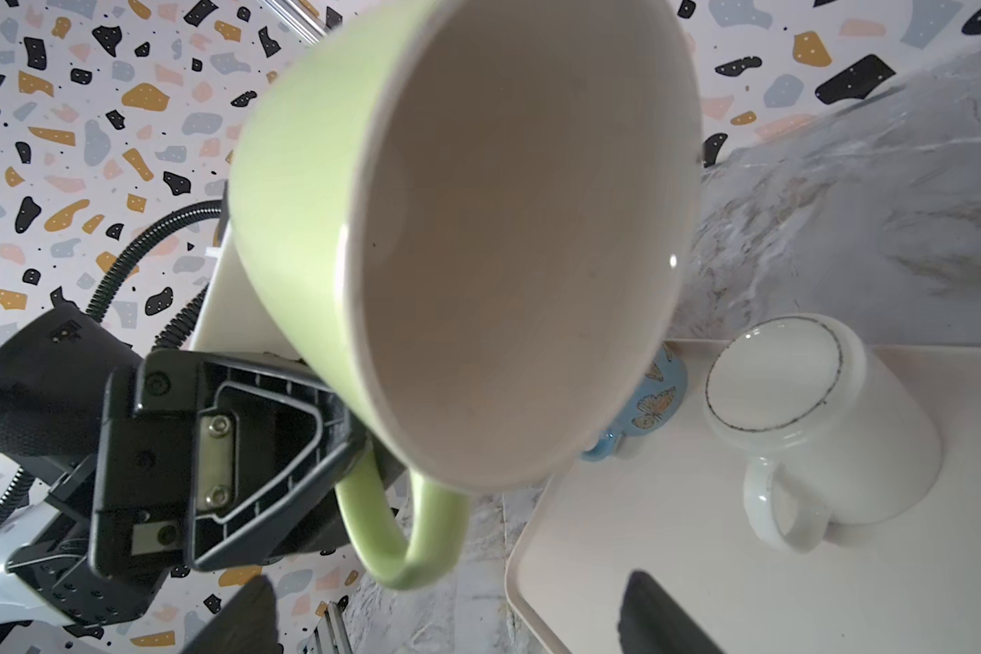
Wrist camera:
How far must the end effector move forward until its tips are level with the white mug at column 809, row 403? Reply in plain English. The remaining forward travel before the fingers are even with the white mug at column 809, row 403 is 5.0 inches.
how far away is the cream plastic tray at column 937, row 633 from the camera in this shot
Reply in plain English. The estimated depth of the cream plastic tray from the camera is 8.1 inches.
how much do we shift the wrist sideways to center the fingers on the white mug at column 809, row 403
Reply in plain English. Measured left/right from the fingertips, the white mug at column 809, row 403 sits 6.9 inches right.
